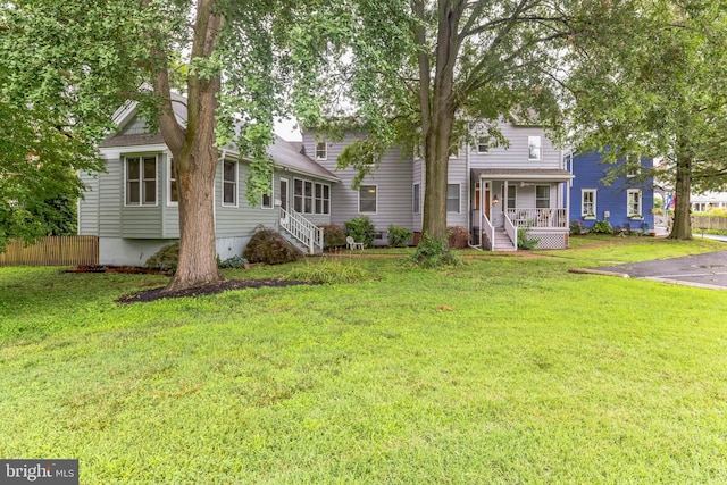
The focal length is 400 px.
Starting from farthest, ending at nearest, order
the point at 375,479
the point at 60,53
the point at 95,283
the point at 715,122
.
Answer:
the point at 715,122
the point at 95,283
the point at 60,53
the point at 375,479

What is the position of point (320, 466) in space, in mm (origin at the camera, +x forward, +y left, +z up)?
(2348, 250, -1314)

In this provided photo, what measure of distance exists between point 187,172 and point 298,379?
19.9 ft

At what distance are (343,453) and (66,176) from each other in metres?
8.78

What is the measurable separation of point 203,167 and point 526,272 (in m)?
8.03

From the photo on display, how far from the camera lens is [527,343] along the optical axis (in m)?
4.50

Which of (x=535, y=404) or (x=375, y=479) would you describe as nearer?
(x=375, y=479)

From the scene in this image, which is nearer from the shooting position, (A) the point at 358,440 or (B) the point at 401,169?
(A) the point at 358,440

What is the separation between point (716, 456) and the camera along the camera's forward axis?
2.43 m

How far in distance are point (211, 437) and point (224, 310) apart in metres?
3.95

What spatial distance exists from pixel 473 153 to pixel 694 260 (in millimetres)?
9963

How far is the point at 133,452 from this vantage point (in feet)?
8.18

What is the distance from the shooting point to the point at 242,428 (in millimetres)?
2754

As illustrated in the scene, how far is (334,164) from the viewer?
21.2m

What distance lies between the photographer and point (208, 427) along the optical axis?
278cm

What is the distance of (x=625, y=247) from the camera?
17578 mm

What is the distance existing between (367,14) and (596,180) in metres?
24.8

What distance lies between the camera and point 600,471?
7.54ft

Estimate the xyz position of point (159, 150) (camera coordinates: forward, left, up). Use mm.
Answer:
(11477, 5851, 2640)

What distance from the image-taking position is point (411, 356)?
4156 mm

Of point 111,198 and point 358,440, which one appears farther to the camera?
point 111,198

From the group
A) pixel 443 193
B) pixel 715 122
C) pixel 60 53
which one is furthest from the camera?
pixel 715 122

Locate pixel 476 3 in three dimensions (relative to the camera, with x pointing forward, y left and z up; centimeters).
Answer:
(1081, -306, 645)
